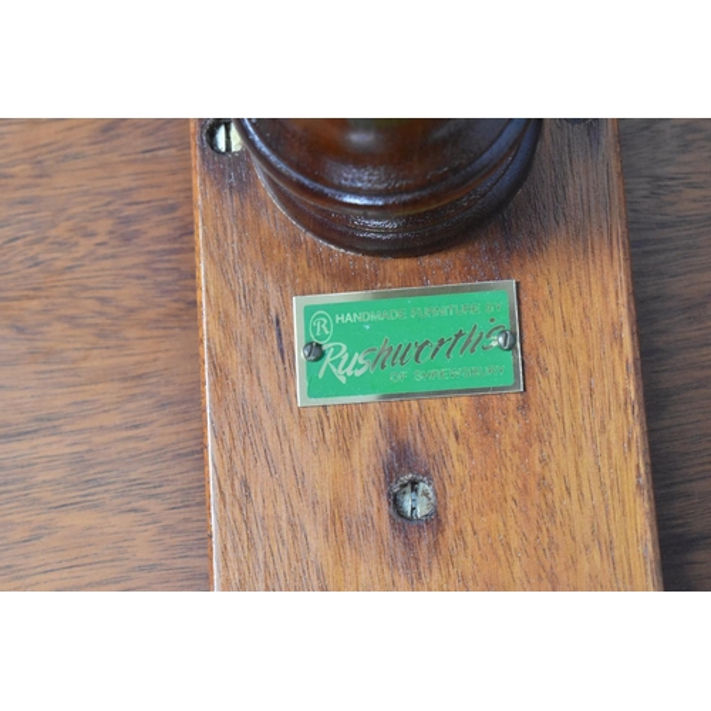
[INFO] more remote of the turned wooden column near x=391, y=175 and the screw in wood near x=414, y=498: the screw in wood
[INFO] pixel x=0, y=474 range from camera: 332mm
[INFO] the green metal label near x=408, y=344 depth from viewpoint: 299mm
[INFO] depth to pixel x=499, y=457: 293mm
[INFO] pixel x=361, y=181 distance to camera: 252mm
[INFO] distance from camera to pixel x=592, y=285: 295mm
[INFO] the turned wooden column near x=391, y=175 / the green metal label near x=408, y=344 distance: 57mm
